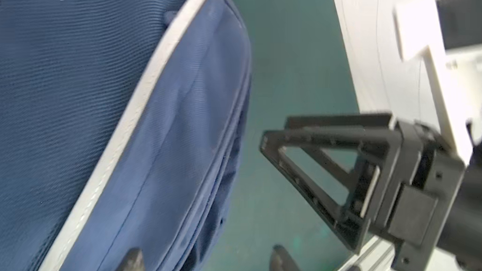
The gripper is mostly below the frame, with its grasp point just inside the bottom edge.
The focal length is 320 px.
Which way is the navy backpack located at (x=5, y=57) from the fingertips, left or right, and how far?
112 millimeters to the left
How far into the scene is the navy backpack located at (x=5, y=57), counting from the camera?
approximately 174 millimeters
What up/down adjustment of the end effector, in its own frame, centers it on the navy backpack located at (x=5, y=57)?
26 millimeters up
